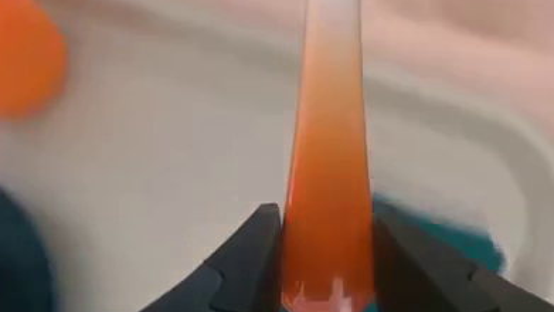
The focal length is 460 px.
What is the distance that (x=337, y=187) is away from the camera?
0.100 metres

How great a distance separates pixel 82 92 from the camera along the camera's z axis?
1.042 ft

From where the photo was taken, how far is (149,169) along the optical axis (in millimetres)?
297

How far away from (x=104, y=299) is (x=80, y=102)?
0.435ft

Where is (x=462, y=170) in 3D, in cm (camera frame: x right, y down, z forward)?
(11.2, 0.9, 27.6)

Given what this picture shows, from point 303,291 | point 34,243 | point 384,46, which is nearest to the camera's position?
point 303,291

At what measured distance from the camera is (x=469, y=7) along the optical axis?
1.023 feet

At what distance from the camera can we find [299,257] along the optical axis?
0.096 meters

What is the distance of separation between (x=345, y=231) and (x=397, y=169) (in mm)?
193

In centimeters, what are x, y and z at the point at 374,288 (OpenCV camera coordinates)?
(2.1, 2.9, 9.9)

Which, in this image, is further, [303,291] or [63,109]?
[63,109]

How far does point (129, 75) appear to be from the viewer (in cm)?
31.7

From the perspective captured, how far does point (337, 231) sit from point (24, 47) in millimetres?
253

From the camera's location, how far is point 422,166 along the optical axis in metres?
0.279

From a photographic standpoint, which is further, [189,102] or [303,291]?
[189,102]

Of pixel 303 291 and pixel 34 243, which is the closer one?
pixel 303 291

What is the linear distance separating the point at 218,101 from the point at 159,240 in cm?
9.7

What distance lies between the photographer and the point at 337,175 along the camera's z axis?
0.101 meters

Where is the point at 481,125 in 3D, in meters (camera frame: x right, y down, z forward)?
(0.124, -0.018, 0.277)

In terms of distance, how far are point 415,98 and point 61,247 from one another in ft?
0.786

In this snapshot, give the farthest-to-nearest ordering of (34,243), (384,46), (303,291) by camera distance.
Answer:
1. (384,46)
2. (34,243)
3. (303,291)

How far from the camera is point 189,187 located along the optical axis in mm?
291

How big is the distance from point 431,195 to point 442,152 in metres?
0.028
